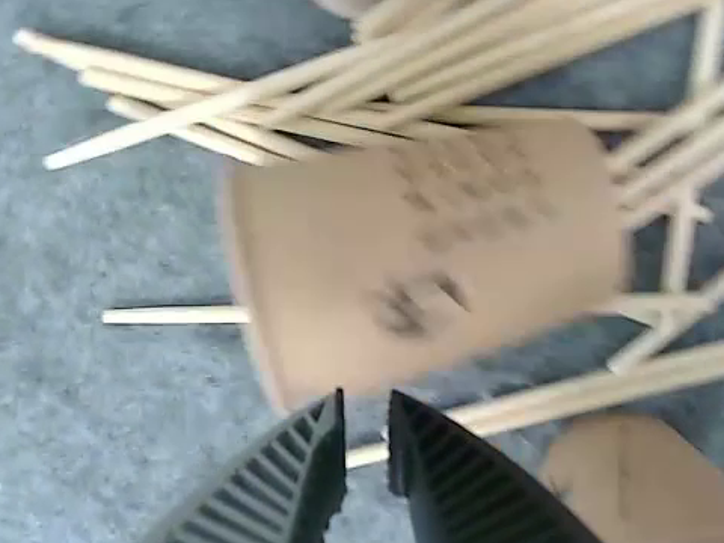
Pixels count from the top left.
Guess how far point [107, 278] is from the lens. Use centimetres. 23.2
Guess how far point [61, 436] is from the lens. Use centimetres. 24.8
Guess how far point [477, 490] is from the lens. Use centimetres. 9.7
